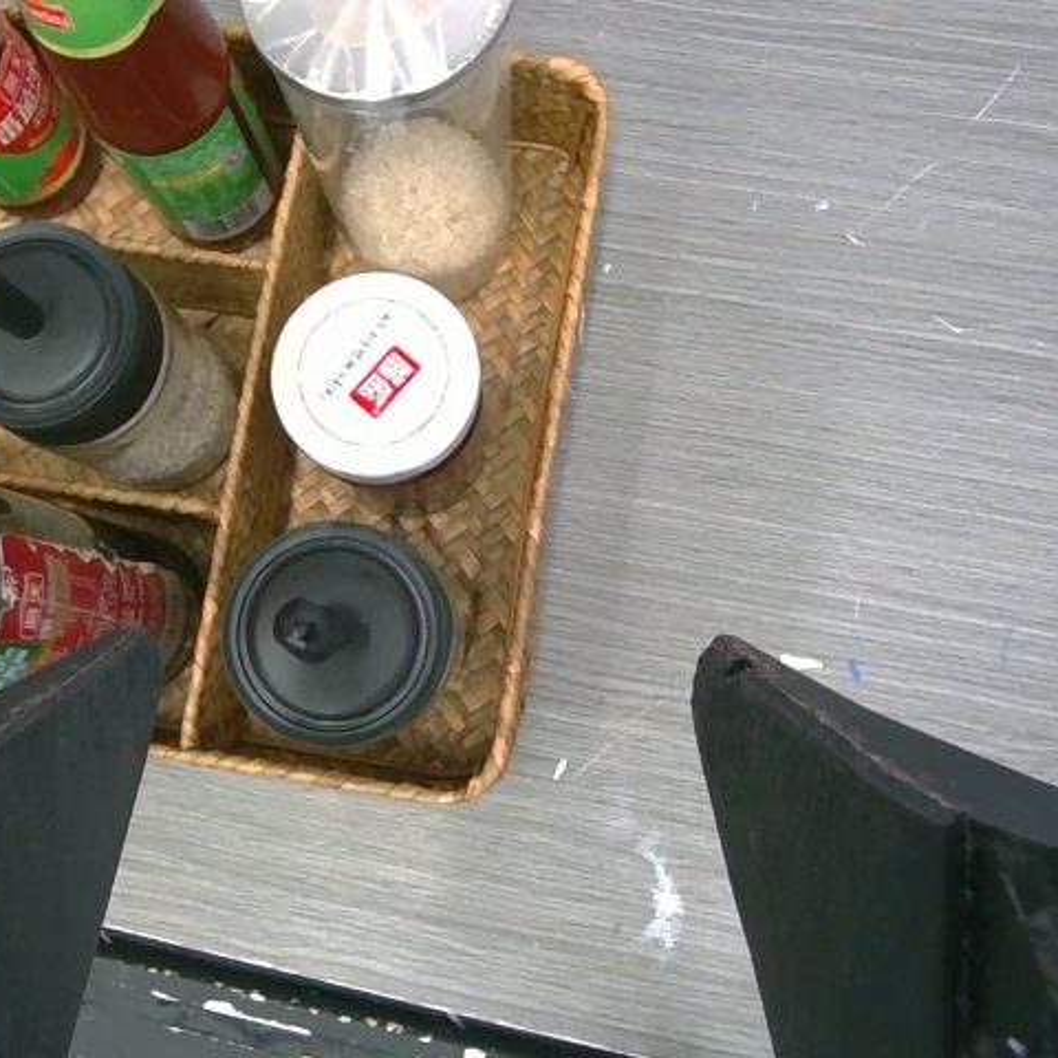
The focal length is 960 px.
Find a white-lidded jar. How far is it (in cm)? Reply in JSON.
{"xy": [380, 373], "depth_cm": 27.7}
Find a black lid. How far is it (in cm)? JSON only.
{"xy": [47, 318], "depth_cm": 27.0}
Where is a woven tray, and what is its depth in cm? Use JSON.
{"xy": [263, 285], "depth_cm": 31.6}
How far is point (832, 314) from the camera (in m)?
0.367
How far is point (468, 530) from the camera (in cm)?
36.7
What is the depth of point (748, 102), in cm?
37.8
